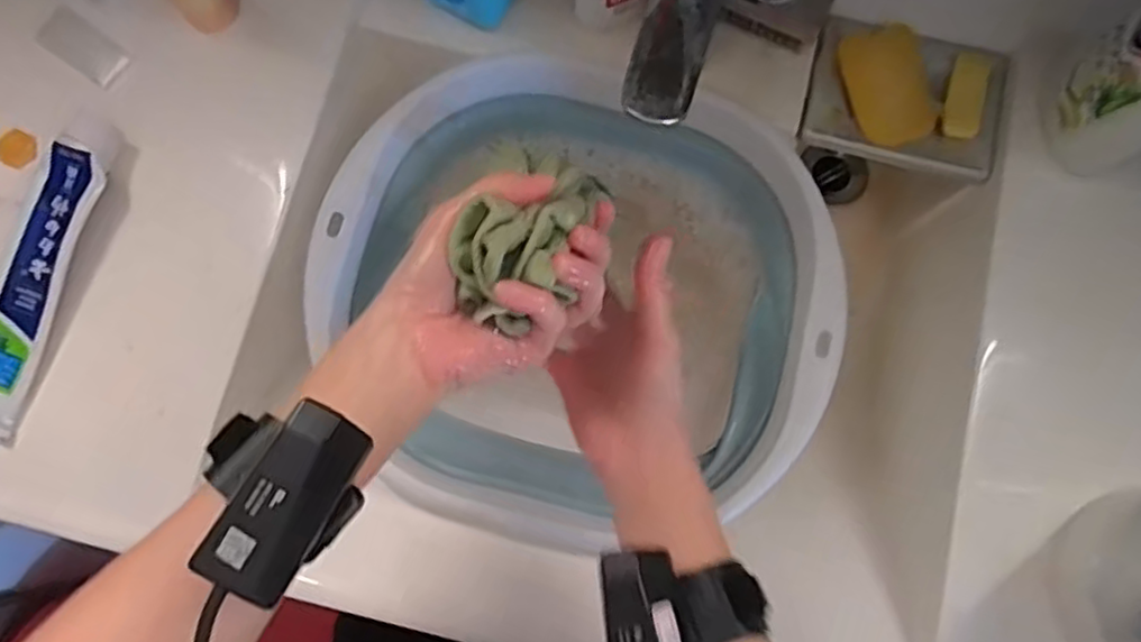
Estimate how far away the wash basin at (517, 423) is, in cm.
53.4
